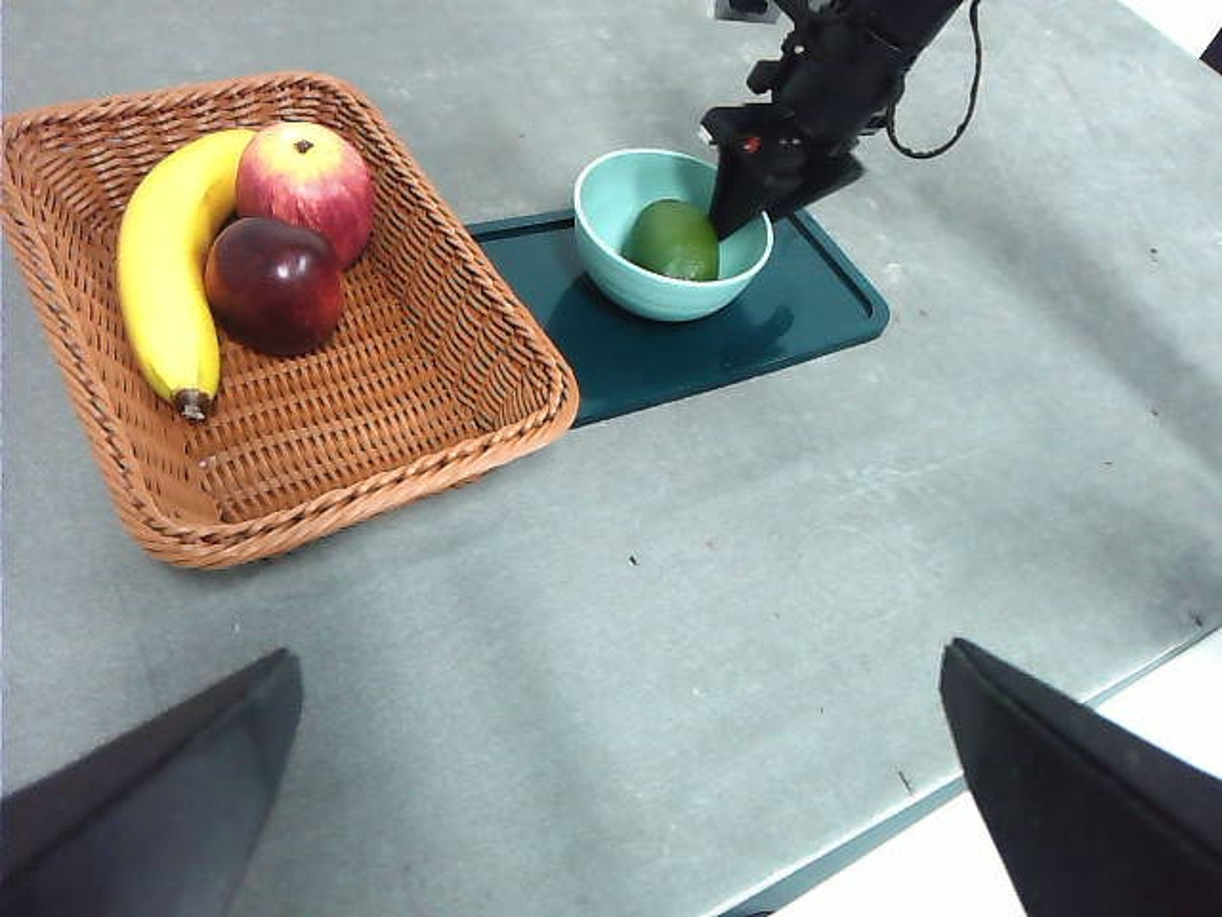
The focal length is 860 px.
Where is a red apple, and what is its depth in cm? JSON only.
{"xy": [302, 172], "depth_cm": 43.0}
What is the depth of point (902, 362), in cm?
56.0
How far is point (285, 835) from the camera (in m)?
0.325
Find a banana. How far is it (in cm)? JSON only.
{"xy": [159, 268], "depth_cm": 40.7}
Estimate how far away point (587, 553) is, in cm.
42.5
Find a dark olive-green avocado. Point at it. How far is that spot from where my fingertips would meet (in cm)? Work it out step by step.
Where the fingertips would meet: at (632, 667), depth ~ 12.3 cm
Dark olive-green avocado: at (673, 237), depth ~ 50.8 cm
Ahead = object depth - fingertip depth = 50.8 - 12.3 = 38.5 cm
Right of the fingertips ~ 2.7 cm
Down from the fingertips ~ -16.0 cm
Distance = sqrt(ahead**2 + right**2 + down**2) = sqrt(38.5**2 + 2.7**2 + (-16.0)**2) = 41.8 cm
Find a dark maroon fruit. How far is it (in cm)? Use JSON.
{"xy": [273, 285], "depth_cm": 40.6}
